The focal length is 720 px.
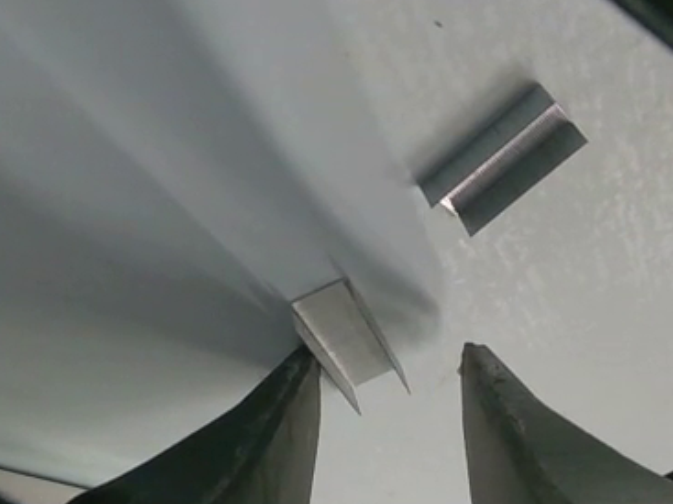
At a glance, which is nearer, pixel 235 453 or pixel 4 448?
pixel 235 453

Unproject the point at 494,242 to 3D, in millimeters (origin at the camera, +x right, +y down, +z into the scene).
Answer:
(30, -2, 136)

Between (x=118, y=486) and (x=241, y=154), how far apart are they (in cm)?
4.9

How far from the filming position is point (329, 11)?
94mm

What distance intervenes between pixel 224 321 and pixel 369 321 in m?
0.029

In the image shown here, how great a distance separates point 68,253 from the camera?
0.111 m

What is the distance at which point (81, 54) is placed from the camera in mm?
89

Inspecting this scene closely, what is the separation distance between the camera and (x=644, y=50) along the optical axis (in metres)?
0.112

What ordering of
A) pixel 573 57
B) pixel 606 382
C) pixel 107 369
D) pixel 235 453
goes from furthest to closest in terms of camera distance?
pixel 606 382 → pixel 107 369 → pixel 573 57 → pixel 235 453

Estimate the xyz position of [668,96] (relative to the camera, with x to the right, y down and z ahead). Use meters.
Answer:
(0.058, -0.027, 0.121)

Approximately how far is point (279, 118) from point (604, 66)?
5.3cm

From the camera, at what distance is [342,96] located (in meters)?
0.103

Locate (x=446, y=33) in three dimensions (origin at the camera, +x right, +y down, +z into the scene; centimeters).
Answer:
(1.6, -3.1, 10.1)

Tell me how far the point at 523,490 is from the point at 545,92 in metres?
0.064

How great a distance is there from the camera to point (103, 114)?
0.096 m

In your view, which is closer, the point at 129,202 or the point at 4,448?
the point at 129,202

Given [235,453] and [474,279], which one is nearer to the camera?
[235,453]

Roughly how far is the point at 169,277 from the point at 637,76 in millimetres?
84

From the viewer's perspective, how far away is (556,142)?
4.70 inches

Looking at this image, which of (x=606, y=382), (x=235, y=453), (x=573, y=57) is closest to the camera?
(x=235, y=453)

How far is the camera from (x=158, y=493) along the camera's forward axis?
74 mm

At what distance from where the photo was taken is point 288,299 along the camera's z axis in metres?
0.132

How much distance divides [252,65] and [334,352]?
68 millimetres
